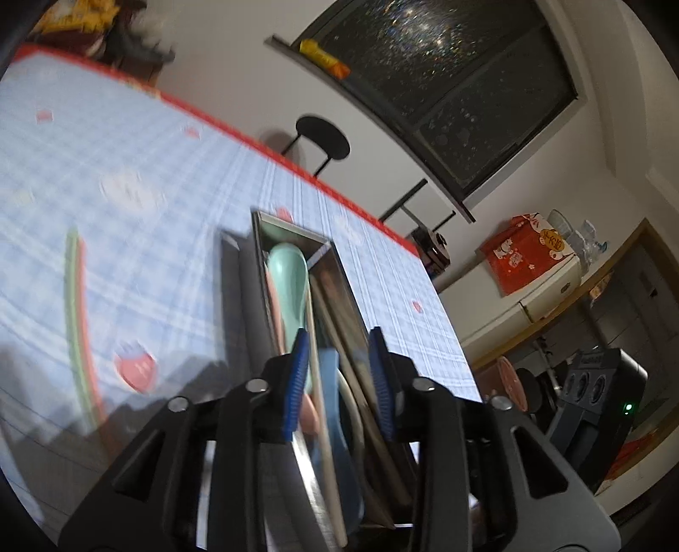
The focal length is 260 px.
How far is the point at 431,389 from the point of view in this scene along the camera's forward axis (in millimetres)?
76

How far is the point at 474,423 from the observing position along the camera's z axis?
0.209 feet

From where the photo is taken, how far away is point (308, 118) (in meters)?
0.867

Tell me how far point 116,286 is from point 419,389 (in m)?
0.176

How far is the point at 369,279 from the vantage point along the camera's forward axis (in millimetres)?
368

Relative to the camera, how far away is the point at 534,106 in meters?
1.079

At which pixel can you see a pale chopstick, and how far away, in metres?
(316, 361), 0.182 metres

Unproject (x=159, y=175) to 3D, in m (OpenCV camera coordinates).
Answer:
(-0.177, -0.096, 0.200)

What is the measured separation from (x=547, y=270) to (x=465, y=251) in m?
0.665

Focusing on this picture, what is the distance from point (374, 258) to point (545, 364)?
11.012ft

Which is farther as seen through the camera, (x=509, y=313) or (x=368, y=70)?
(x=509, y=313)

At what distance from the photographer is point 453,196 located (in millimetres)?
1427

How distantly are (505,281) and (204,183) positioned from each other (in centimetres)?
174.0

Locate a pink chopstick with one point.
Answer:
(84, 331)

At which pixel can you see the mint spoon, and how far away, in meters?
(289, 272), 0.229 meters

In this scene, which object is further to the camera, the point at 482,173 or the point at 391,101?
the point at 482,173

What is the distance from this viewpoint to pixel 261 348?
0.153 m

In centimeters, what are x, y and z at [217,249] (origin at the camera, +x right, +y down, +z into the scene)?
(-10.4, -2.0, 20.7)

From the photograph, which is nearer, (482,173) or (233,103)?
(233,103)

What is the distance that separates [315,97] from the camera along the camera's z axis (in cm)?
93.3
